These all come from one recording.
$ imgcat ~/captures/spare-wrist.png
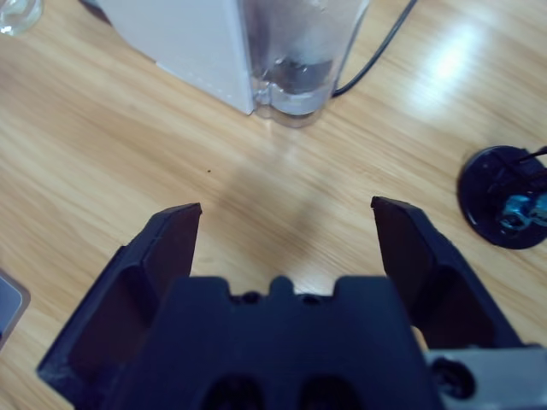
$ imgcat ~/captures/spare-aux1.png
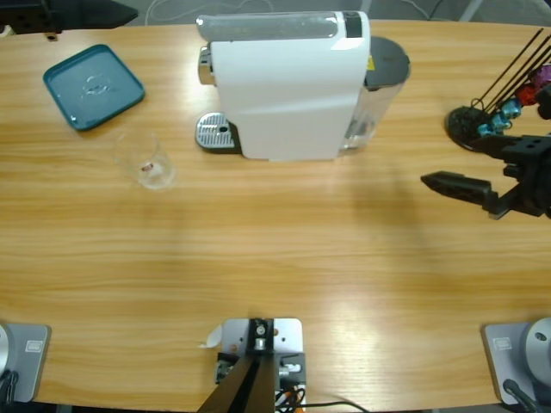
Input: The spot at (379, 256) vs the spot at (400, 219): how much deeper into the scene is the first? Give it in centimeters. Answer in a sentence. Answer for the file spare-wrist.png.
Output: With the spot at (400, 219) set to zero depth, the spot at (379, 256) sits at 15.7 cm.
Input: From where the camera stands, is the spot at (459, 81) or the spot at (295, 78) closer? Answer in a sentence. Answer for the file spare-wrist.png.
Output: Looking at the spot at (459, 81) and the spot at (295, 78), what sits nearer the lens is the spot at (295, 78).
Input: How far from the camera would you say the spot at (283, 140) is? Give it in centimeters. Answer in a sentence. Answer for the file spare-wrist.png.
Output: The spot at (283, 140) lies at roughly 27.3 cm from the camera.
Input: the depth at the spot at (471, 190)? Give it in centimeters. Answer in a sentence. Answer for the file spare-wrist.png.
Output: The z-distance from the camera to the spot at (471, 190) is 26.0 cm.
